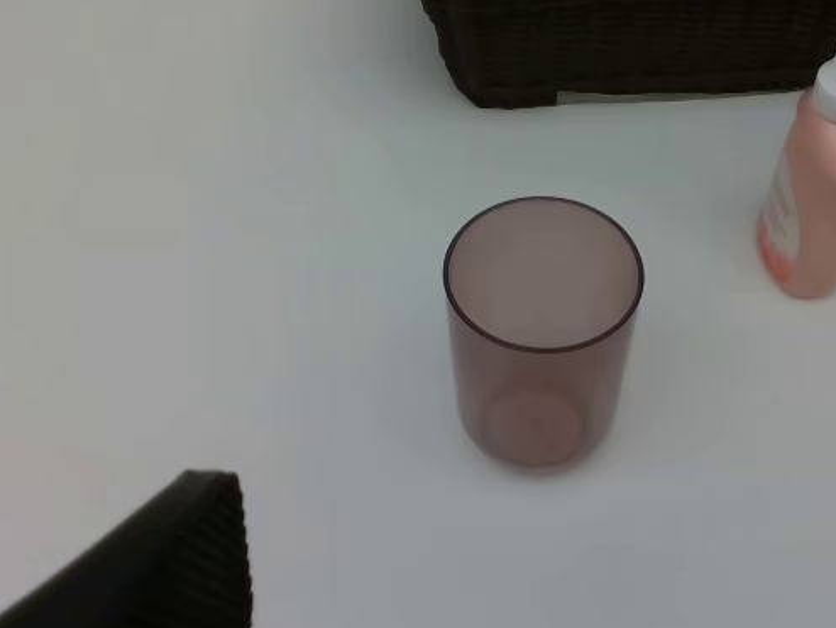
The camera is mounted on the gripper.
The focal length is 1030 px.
If a finger tracing straight across the picture must touch the pink bottle located at (821, 175) before the mauve cup, does it start from the right or left? Answer: right
A guess about which side of the pink bottle located at (821, 175) the mauve cup is on turned out correct. Which side was guessed, right or left? Answer: left
To slide the dark basket located at (682, 5) to the nearest side edge of the photo, which way should it move, left or right? Answer: right
If the photo is cropped starting at the lower edge, would the mauve cup be removed before the pink bottle located at (821, 175)? Answer: yes
